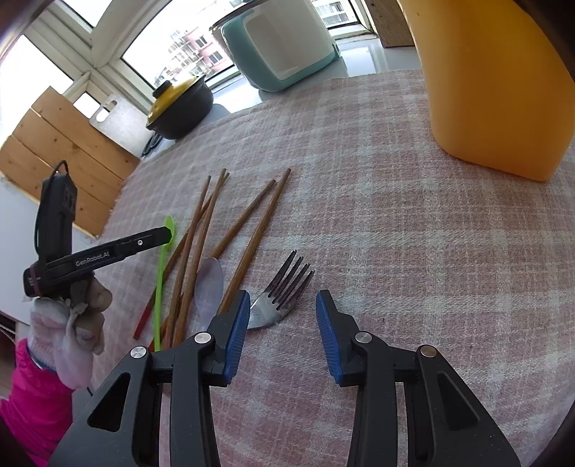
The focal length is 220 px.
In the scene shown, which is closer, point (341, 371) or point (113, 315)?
point (341, 371)

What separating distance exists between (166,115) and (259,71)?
23.1 centimetres

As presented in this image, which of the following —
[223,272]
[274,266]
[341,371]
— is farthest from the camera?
[223,272]

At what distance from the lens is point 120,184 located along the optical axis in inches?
19.91

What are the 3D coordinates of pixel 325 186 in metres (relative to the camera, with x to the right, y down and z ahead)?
(0.032, -0.040, 0.164)

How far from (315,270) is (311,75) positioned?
29.7 centimetres

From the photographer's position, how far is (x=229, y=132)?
0.286m

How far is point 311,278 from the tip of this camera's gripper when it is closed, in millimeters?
22

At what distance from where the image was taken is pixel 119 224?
38.5 cm

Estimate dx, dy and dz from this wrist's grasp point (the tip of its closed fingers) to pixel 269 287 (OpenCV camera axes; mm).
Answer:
(-11, -3, 19)

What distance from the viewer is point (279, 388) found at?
115 millimetres

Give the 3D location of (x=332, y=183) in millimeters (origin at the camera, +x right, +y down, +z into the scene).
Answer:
(37, -42, 162)

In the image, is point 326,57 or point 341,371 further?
point 326,57

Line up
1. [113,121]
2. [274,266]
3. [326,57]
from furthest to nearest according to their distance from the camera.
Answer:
[113,121] > [326,57] > [274,266]

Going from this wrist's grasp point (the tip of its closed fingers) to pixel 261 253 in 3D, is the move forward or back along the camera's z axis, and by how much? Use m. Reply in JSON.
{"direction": "forward", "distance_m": 0.036}

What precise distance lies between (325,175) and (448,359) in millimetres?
154

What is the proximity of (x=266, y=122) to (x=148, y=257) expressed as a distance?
0.231 m

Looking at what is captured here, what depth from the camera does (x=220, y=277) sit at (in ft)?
0.571

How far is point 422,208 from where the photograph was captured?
0.392 ft

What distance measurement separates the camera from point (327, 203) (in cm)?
15.6

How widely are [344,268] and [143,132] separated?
2.372 ft

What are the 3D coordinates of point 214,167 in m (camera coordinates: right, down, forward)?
(-0.086, -0.089, 0.258)

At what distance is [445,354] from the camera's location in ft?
0.263

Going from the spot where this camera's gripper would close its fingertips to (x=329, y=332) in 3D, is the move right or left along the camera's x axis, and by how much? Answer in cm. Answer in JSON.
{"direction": "right", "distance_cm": 1.8}

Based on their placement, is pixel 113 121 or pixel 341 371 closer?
pixel 341 371

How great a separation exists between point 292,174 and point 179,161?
250mm

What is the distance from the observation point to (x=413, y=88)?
0.162 m
